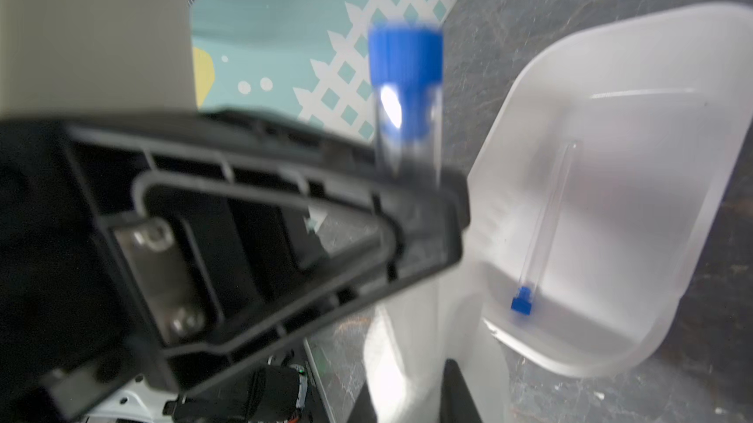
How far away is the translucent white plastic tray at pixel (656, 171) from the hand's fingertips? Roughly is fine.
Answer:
10 in.
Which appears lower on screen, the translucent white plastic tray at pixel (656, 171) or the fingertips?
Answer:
The fingertips.
